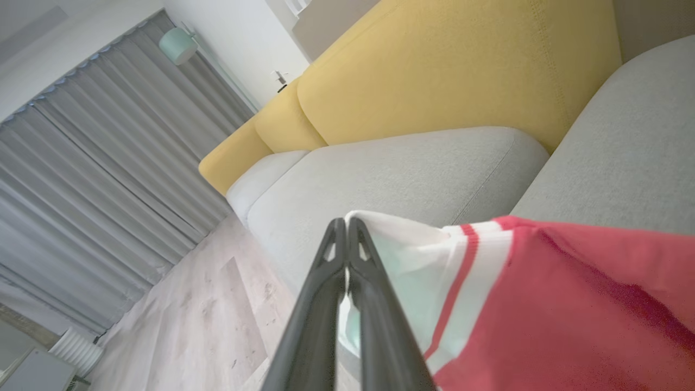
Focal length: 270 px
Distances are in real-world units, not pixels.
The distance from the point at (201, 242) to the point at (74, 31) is 2.3 metres.
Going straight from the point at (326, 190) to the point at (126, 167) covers 2.9 metres.
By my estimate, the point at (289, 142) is 1.8 metres from the camera.
